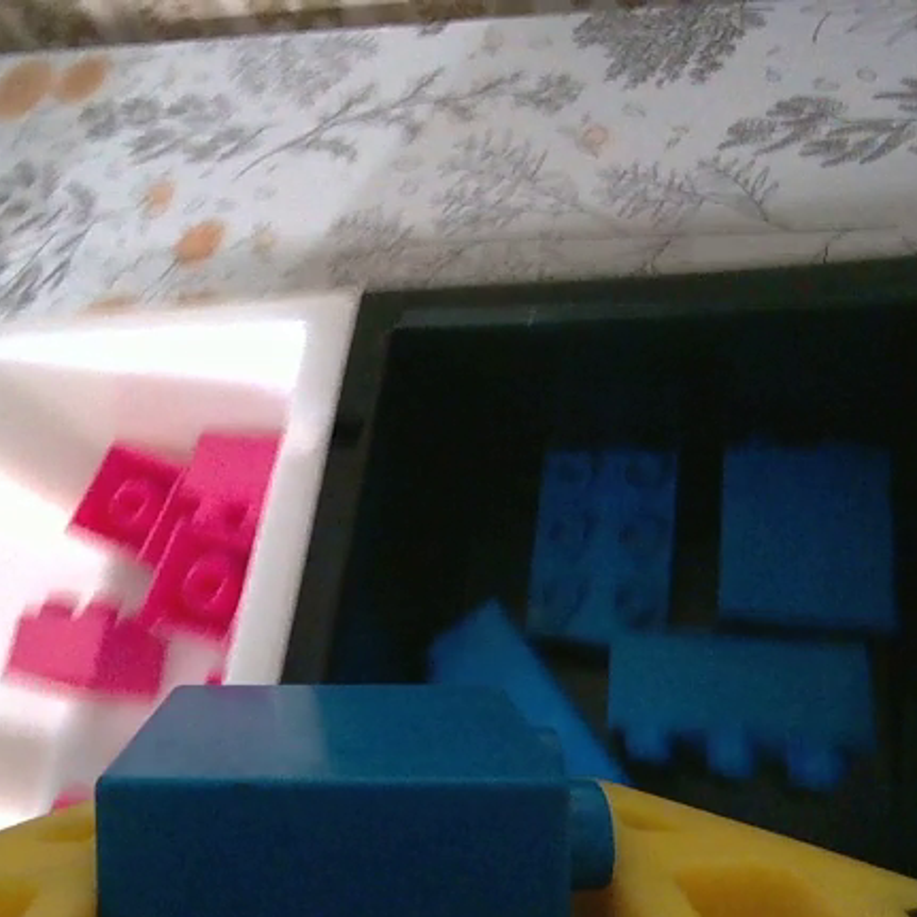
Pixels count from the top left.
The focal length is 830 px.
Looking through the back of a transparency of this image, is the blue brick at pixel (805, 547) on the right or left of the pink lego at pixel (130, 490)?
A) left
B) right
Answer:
A
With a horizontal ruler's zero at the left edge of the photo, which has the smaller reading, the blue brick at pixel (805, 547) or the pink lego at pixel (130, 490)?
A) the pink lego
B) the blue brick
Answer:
A
